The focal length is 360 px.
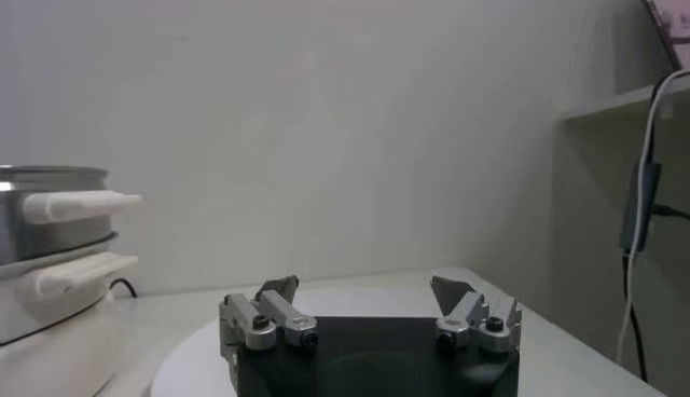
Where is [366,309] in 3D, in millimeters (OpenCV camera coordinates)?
(24, 149, 500)

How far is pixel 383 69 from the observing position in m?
0.641

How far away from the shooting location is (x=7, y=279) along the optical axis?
10.35 inches

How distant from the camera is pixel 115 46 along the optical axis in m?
0.623

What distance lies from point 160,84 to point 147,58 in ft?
0.160

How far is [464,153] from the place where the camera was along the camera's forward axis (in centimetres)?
66.0

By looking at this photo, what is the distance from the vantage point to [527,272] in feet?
2.244

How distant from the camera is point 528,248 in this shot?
2.234 feet

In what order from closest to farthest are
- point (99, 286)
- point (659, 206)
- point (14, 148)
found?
1. point (99, 286)
2. point (659, 206)
3. point (14, 148)

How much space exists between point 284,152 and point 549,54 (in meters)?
0.520

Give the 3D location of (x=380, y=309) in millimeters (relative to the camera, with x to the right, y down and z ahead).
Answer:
(43, 148, 497)

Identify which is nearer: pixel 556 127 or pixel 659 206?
pixel 659 206

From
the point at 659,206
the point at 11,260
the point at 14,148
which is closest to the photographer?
the point at 11,260

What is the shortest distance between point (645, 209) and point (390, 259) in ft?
1.254

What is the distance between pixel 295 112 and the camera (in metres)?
0.641

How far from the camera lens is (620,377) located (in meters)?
0.303

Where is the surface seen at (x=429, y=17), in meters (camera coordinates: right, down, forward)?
(0.144, -0.331, 0.637)

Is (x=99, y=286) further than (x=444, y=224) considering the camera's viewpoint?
No

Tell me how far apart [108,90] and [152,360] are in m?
0.491

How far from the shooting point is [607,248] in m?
0.690

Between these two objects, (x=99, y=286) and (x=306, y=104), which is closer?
(x=99, y=286)

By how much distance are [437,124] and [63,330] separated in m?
0.593

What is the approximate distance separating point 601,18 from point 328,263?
67.7 cm
